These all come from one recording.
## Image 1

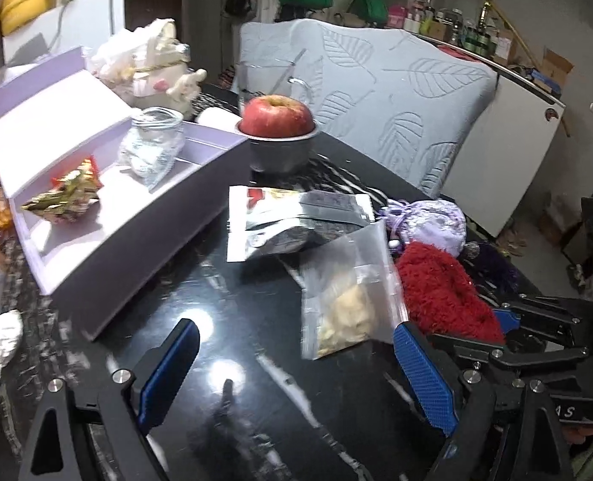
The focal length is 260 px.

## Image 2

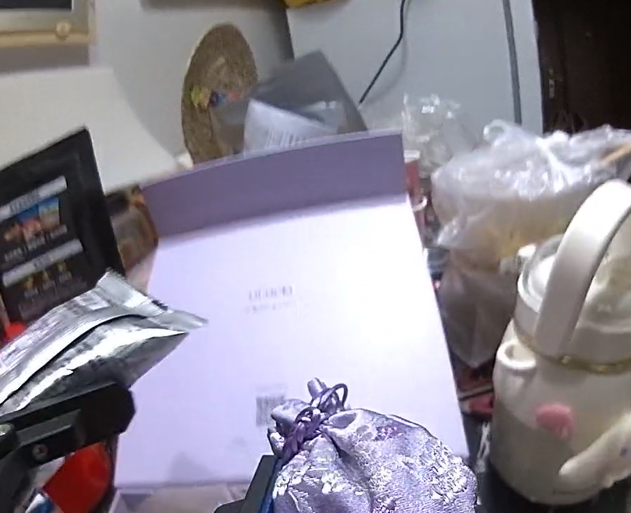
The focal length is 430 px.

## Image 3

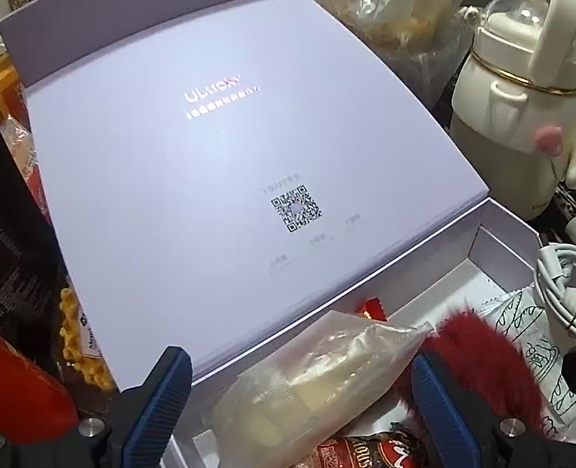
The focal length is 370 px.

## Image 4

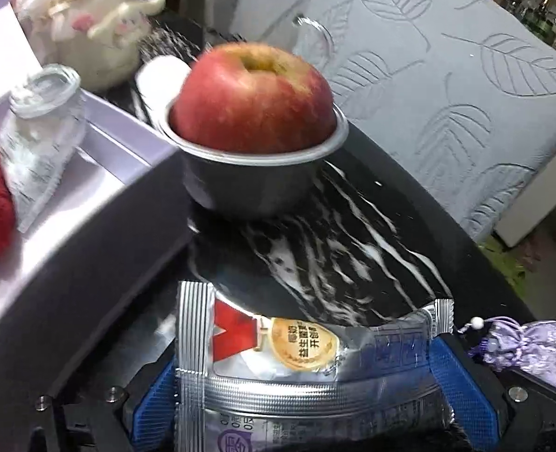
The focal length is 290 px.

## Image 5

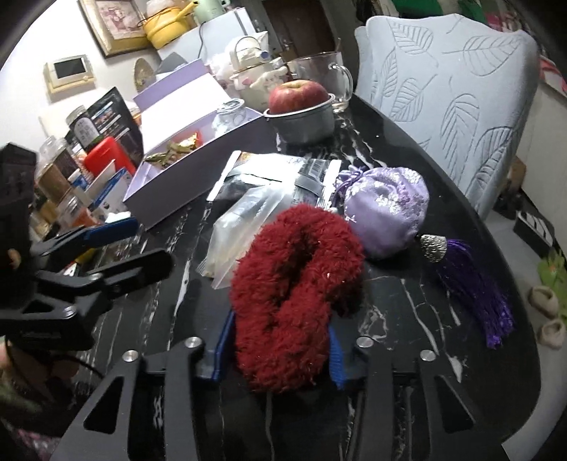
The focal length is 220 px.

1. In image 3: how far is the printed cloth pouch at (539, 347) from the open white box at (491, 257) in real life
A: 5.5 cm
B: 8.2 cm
B
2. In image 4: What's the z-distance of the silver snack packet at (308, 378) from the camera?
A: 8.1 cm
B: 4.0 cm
A
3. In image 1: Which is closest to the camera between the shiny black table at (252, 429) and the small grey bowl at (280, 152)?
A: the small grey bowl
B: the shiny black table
B
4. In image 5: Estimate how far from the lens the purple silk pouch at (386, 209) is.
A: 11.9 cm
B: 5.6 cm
A
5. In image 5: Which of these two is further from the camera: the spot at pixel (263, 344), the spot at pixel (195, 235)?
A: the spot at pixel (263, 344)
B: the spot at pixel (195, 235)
B
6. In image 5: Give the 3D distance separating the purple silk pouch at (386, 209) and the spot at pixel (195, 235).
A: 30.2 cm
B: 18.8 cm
B
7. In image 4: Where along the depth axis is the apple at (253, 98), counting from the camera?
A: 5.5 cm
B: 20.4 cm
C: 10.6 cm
C
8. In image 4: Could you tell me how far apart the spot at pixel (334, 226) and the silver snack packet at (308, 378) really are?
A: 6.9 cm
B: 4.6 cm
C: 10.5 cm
C
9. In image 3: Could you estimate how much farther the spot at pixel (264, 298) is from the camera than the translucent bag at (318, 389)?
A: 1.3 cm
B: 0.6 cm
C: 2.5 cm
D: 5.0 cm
D
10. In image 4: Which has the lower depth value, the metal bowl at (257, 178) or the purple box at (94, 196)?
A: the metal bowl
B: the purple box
A
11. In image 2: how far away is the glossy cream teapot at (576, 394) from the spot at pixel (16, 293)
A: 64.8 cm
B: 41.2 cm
B
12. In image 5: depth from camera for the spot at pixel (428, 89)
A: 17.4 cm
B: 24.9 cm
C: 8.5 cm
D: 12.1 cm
B
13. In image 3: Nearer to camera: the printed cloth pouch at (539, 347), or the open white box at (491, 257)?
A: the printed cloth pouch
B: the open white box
A
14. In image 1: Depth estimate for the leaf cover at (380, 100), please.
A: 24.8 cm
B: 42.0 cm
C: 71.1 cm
B
